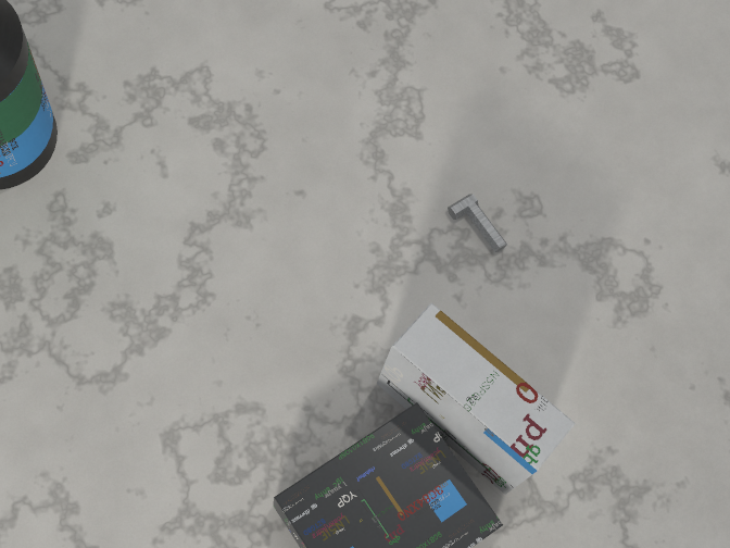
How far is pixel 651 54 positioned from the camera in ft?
2.228

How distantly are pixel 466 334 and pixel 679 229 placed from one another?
0.181 metres

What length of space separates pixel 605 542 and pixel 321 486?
0.506 ft

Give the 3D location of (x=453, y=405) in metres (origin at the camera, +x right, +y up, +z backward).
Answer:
(0.042, -0.062, -0.525)

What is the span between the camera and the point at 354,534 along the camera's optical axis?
1.750 ft

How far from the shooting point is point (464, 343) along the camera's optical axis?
528mm

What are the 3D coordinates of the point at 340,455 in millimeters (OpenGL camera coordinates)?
(-12, -89, -546)

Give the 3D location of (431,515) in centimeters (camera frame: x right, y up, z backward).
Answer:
(3.3, -11.8, -54.0)

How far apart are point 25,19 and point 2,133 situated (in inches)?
4.75

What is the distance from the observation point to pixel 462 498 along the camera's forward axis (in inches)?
21.43

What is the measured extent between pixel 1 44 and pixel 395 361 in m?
0.240

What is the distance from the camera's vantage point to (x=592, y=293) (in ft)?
2.038

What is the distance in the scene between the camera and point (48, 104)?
59.7 cm

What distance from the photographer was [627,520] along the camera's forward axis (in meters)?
0.579

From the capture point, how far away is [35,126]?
57.9 centimetres

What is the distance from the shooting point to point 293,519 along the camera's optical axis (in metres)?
0.533

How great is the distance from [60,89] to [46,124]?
0.155ft

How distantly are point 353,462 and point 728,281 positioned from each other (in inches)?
9.70
